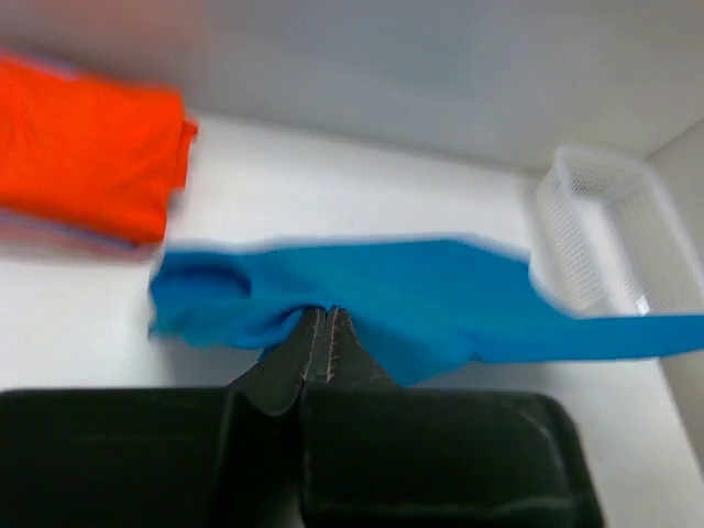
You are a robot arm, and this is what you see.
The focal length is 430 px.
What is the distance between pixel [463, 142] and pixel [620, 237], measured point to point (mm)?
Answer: 428
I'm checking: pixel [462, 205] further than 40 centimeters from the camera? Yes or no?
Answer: yes
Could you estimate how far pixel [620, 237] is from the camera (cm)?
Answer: 92.0
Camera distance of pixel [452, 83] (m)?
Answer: 0.655
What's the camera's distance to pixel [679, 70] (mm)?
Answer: 662
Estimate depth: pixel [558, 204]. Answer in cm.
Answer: 80.7
